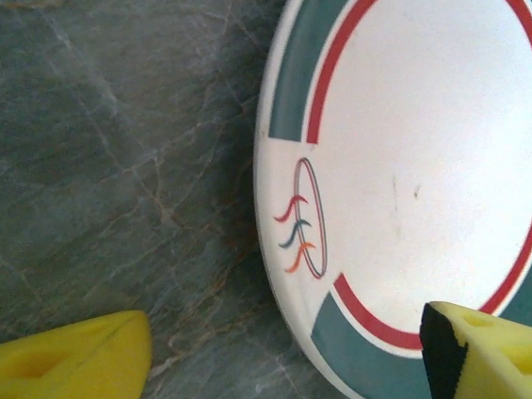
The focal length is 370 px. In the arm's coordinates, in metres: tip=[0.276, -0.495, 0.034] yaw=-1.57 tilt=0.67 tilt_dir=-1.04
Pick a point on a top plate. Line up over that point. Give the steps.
Top plate: pixel (421, 152)
Spot straight below the gripper: (286, 319)
Gap right in the image ≈ 0.060 m
Gap up in the image ≈ 0.039 m
Image right, in the arm's axes = (cos(yaw), sin(yaw)) = (cos(-1.57), sin(-1.57)) = (0.001, -1.000)
Image up, in the arm's axes = (-sin(yaw), cos(yaw)) = (1.000, 0.001)
Move = gap right × image right + gap up × image up = 0.060 × (0.001, -1.000) + 0.039 × (1.000, 0.001) = (0.039, -0.060) m
Goal = tip + move = (0.276, -0.495) + (0.039, -0.060) = (0.315, -0.555) m
Length of the move = √(0.039² + (-0.060)²) = 0.072 m
Lined up before moving (within 0.02 m)? 0.072 ≥ 0.02, so no
